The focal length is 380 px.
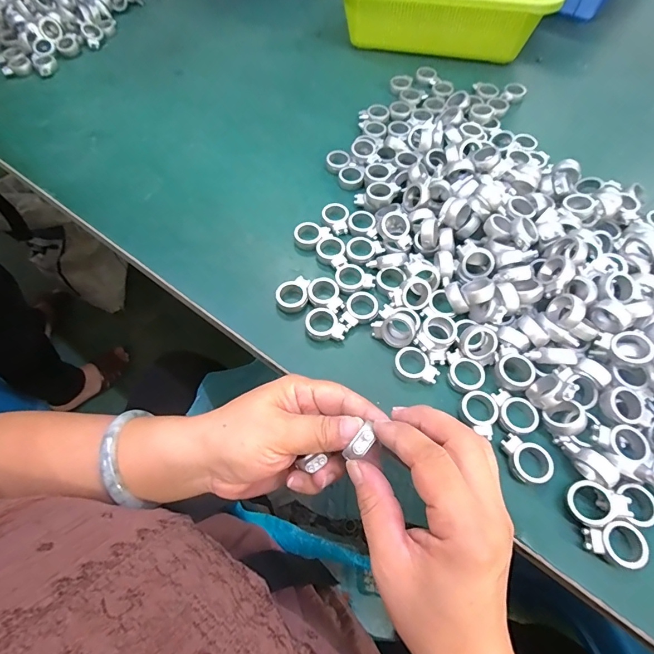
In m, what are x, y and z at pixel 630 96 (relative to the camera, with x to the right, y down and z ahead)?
(0.370, -0.282, 0.468)

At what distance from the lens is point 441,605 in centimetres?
16.7

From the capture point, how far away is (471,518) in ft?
0.559

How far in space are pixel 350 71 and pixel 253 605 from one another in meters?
0.563

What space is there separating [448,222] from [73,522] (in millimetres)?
338

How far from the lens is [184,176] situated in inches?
15.70

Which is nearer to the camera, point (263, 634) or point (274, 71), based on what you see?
point (263, 634)

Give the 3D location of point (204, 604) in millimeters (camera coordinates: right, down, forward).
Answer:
(-60, 137, 189)

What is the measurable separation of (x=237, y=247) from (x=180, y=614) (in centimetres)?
27.4

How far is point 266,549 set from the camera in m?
0.321

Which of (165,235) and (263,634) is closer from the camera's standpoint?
(263,634)

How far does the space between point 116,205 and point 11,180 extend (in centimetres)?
81.7

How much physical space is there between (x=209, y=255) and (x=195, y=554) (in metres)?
0.237

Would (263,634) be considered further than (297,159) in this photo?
No

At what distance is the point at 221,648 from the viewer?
17.7 centimetres

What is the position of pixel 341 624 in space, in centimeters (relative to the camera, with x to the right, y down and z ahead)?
(1.2, 23.4, 30.2)

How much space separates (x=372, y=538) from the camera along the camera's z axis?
0.636ft

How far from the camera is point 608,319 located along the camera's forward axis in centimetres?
28.7

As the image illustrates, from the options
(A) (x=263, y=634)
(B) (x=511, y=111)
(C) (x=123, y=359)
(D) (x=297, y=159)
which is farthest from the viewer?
(C) (x=123, y=359)

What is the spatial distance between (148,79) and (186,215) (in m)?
0.242

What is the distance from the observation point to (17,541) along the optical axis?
187 mm

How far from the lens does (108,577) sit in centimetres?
17.8

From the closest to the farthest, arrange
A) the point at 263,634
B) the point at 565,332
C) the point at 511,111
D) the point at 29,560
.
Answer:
the point at 29,560 → the point at 263,634 → the point at 565,332 → the point at 511,111
